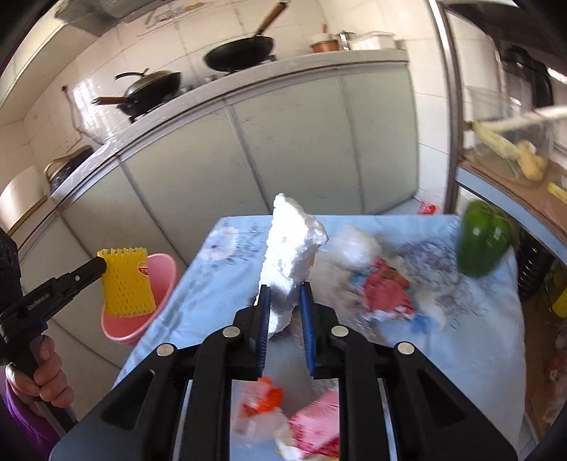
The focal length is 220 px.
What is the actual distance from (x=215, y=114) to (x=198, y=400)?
2.253 ft

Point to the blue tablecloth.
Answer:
(460,336)

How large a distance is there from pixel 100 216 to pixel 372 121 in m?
1.092

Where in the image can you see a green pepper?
[483,237]

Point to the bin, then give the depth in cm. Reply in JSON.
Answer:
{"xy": [164, 273], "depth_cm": 44.8}

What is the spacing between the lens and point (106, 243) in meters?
0.644

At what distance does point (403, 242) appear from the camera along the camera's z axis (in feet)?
0.877

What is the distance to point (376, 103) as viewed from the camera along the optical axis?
0.679 m

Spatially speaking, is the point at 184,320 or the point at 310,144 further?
the point at 310,144

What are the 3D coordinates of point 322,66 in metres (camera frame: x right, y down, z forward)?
(0.127, -0.552, 0.559)

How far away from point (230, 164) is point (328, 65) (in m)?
0.478

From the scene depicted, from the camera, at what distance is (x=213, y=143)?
614 millimetres

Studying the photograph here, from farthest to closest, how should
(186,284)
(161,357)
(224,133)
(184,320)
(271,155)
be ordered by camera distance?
(271,155) → (224,133) → (186,284) → (184,320) → (161,357)

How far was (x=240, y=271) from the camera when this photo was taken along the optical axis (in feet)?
1.077

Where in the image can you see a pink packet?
(319, 422)

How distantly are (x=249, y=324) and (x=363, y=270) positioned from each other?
0.529 feet

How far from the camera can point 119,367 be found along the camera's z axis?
0.519 metres

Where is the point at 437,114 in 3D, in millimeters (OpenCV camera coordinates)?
(631, -492, 629)

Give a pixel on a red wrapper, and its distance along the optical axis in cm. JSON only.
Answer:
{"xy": [386, 287], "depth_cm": 18.9}

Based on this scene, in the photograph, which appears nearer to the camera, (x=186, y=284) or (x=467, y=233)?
(x=467, y=233)

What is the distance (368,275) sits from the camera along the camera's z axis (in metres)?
0.206

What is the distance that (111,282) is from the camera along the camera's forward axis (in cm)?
16.5
